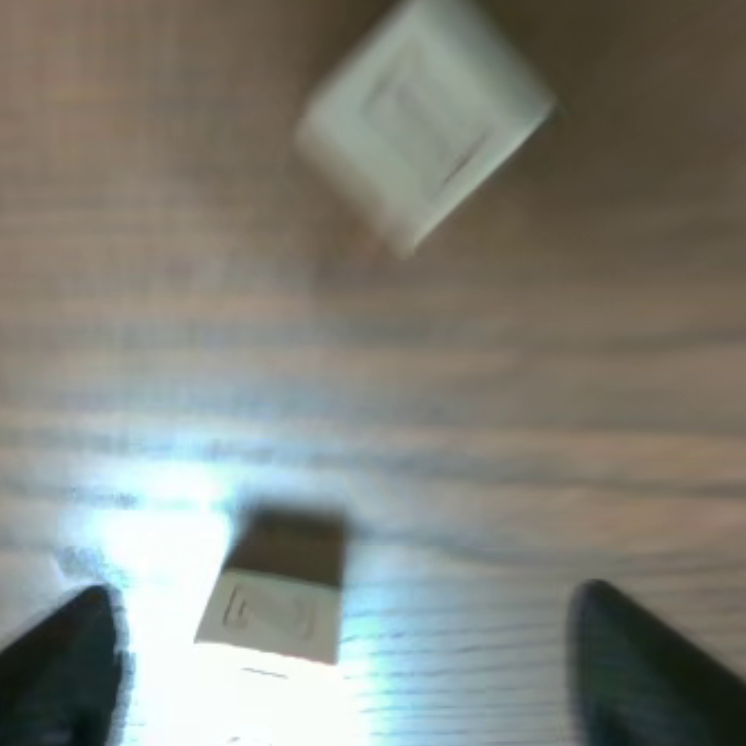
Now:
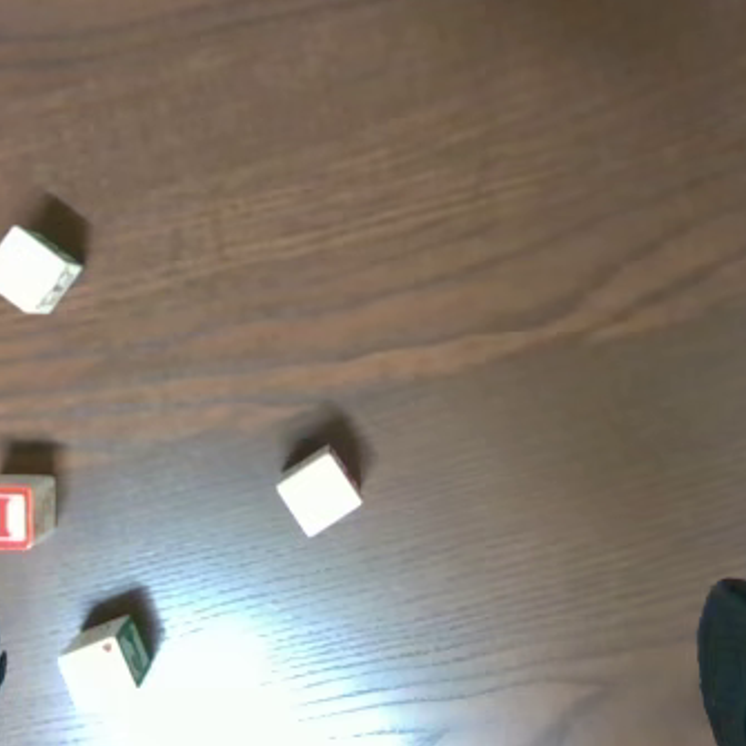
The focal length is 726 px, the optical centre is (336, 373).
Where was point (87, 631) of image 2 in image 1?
out of view
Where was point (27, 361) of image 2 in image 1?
[327, 336]
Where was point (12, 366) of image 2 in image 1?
[288, 340]
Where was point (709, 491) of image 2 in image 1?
out of view
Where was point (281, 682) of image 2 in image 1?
out of view
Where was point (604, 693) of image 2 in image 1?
out of view
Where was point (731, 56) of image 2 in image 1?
out of view
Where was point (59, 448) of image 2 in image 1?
[361, 534]
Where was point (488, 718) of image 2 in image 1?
out of view
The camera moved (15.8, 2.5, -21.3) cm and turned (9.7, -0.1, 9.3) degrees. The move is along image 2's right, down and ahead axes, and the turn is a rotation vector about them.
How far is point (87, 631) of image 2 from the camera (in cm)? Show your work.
Match in image 1: out of view, so can't triangulate
Estimated depth ≈ 36.9 cm
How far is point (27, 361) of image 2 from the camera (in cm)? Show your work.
Match in image 1: (327, 336)
Lens distortion: small
With the camera's turn undone = (327, 336) rotated by (-9.7, 0.1, -9.3) degrees = (332, 461)
Disparity in x = 332 - 27 = 305 px
Pixels from centre = 332 - 336 = -4 px
Depth = (focal length × move right - pixels from centre × move ahead) / disparity = (726 × 15.8 - (-4) × (-21.3)) / 305 = (11470.8 - 85.2) / 305 = 11385.6 / 305 = 37.3 cm
